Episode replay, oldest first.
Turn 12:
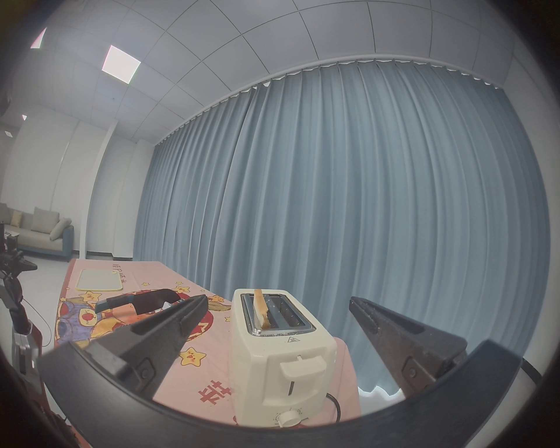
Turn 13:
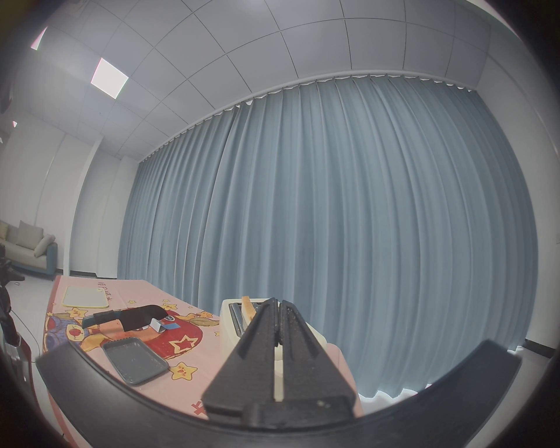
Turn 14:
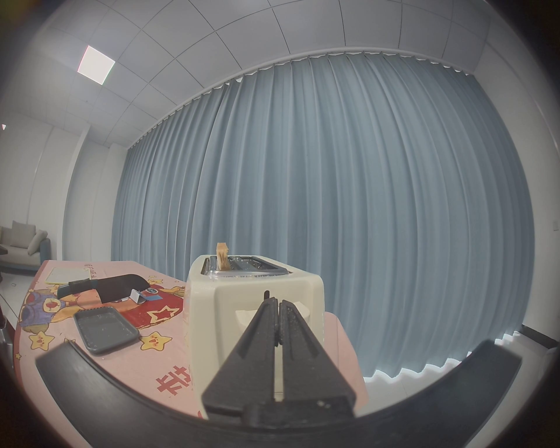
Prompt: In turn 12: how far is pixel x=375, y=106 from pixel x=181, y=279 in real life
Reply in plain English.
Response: Close to 169.5 centimetres.

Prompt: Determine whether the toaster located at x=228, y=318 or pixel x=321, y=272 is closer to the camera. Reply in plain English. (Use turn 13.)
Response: The toaster located at x=228, y=318 is in front.

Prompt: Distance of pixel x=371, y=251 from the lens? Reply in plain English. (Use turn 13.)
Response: 81.8 centimetres from the camera.

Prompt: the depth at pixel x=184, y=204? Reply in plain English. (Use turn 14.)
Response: It's 127.2 centimetres away.

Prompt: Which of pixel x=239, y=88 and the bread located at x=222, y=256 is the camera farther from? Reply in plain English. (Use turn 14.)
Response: Pixel x=239, y=88 is the farther one.

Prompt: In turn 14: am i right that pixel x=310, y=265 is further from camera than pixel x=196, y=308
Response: yes

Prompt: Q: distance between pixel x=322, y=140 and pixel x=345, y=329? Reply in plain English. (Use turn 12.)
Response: That's roughly 129.8 centimetres.

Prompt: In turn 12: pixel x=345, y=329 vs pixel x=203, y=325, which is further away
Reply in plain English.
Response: Looks like pixel x=345, y=329.

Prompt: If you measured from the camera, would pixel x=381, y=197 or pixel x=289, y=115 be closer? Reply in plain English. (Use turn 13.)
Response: Pixel x=381, y=197 is nearer.

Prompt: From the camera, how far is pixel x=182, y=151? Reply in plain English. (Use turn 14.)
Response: It's about 142.9 centimetres away.

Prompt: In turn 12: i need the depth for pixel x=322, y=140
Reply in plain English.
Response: Roughly 101.3 centimetres.

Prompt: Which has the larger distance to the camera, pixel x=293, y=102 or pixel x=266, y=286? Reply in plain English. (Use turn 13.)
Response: pixel x=293, y=102

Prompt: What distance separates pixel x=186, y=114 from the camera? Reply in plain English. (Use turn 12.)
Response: Estimated at 202.0 centimetres.

